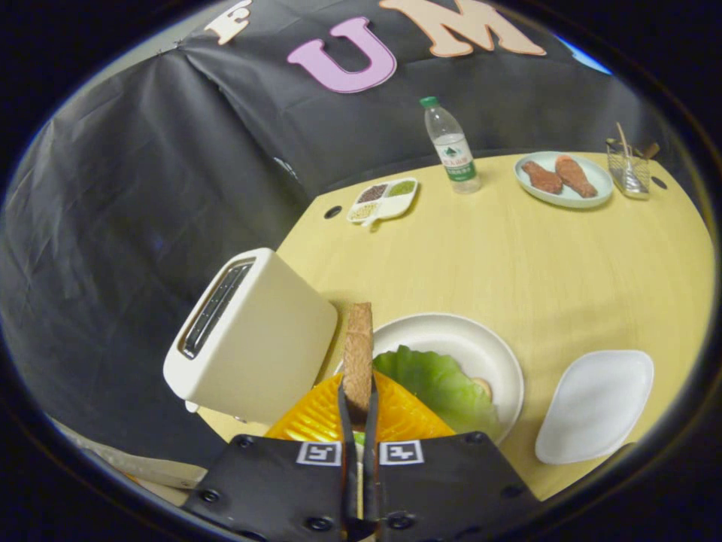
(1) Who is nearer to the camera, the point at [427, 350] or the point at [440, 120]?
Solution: the point at [427, 350]
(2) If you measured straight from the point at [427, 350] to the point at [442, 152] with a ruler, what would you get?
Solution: ~38.1 cm
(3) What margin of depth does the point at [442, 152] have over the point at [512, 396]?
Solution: ~21.0 cm
